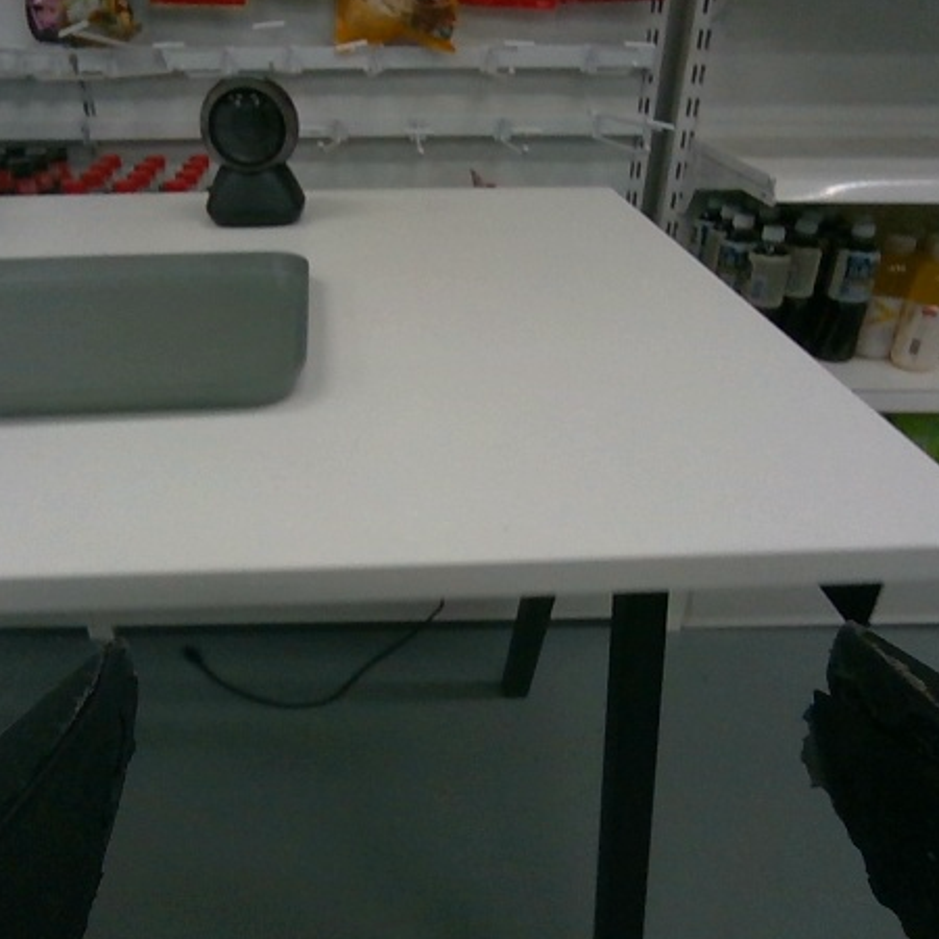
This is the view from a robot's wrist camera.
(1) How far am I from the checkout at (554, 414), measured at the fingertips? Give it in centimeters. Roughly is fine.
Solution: About 39cm.
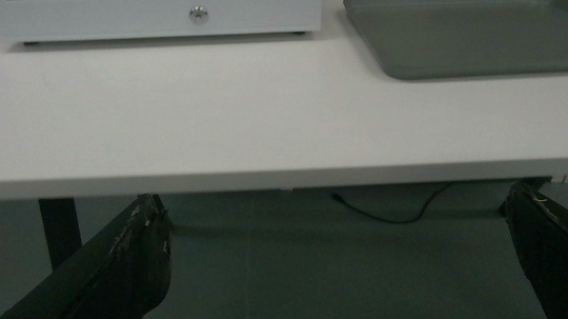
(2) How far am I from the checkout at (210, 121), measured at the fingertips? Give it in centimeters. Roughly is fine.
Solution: About 30cm.
